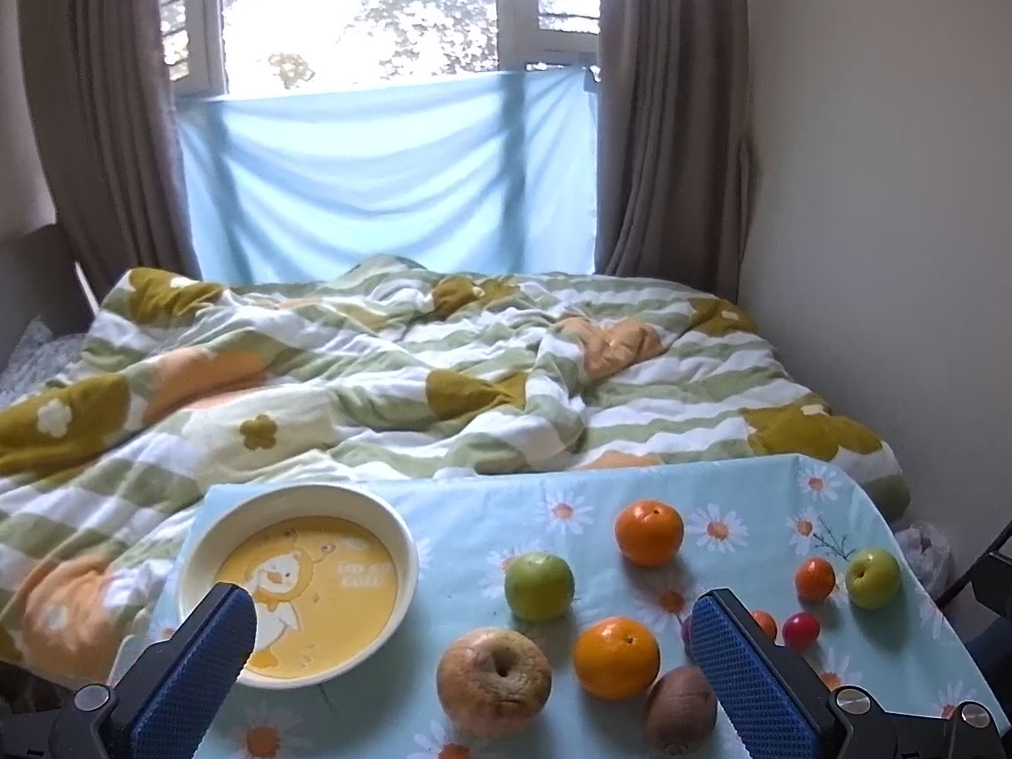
Operator: how far between the blemished brownish apple near 494,682 and the green apple near 540,587
Robot: Roughly 3.6 inches.
Operator: Quick check: width of the green apple near 540,587?
Robot: Roughly 2.0 inches.
Operator: Camera-wise, the green apple near 540,587 or the blemished brownish apple near 494,682, which is closer?
Robot: The blemished brownish apple.
